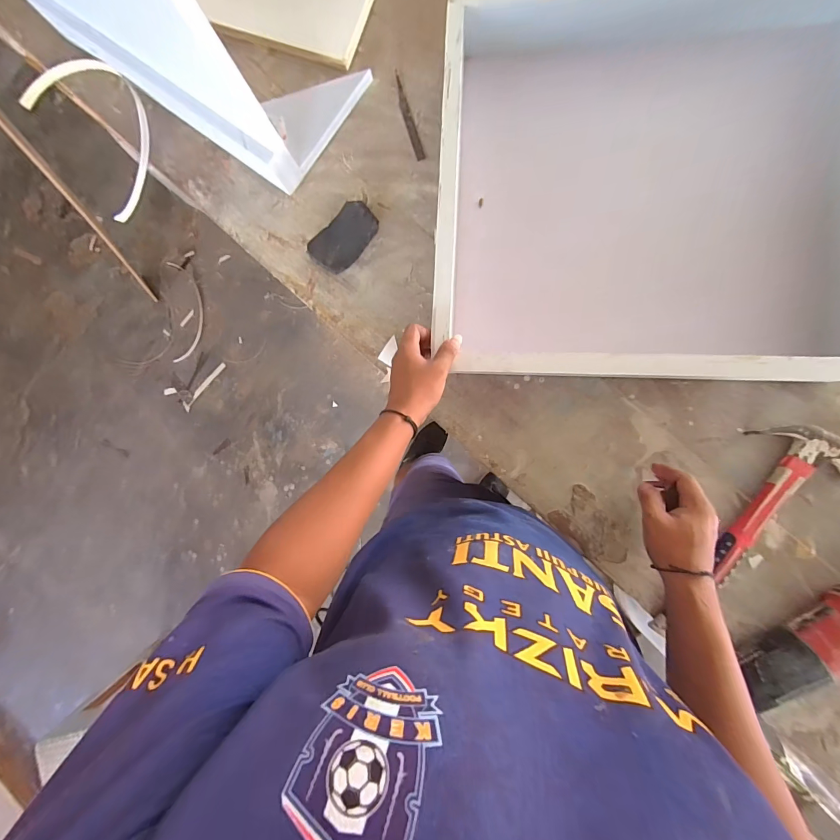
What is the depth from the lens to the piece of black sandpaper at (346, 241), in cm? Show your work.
Edges: (370, 208), (318, 264)
Actual size across the line of sight ≈ 11.2 cm
Size in pixels = √((370 − 318)² + (264 − 208)²) = 76 px
Focal length ≈ 380 px
Depth = focal length × actual size ÷ size in pixels = 380 × 11.2 ÷ 76 = 56.0 cm
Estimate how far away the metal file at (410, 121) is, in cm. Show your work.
Edges: (394, 73), (422, 160)
Actual size across the line of sight ≈ 13.6 cm
Size in pixels = √((422 − 394)² + (160 − 73)²) = 91 px
Depth = focal length × actual size ÷ size in pixels = 380 × 13.6 ÷ 91 = 56.8 cm
